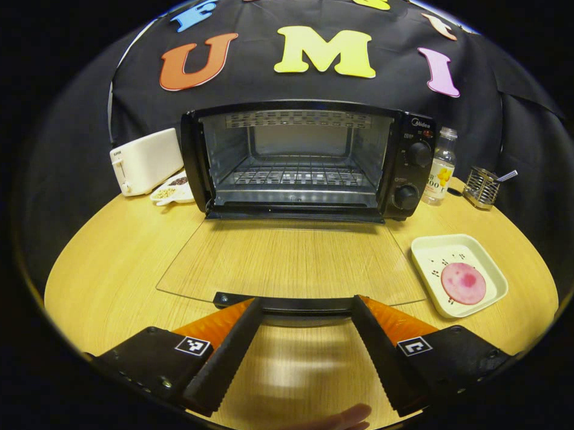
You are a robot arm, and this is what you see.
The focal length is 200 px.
dist pixel column 458, row 158 to the cream speckled tray at column 426, row 249	25.6 inches
the pink round slice at column 463, row 282 or the cream speckled tray at column 426, row 249 in front	the pink round slice
pixel column 286, row 293 depth from viewpoint	7.0 inches
distance camera to pixel column 442, row 334	2.1 inches
which nearer pixel column 282, row 222 or pixel column 335, row 346	pixel column 335, row 346
camera range to pixel column 141, row 216	12.8 inches
depth reading for pixel column 294, row 365	4.3 inches
